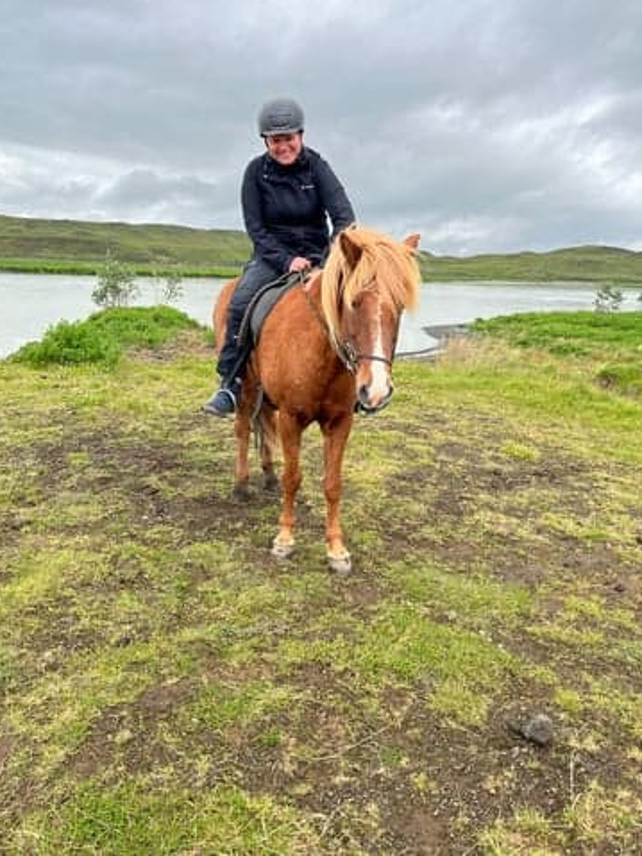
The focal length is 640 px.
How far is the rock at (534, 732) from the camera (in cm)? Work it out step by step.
Edge pixels: (509, 727), (554, 727)
True size ≈ 21.1 cm
Apparent size = 554 - 509 = 45 px
Depth = focal length · true size / apparent size = 640 · 21.1 / 45 = 300.1 cm
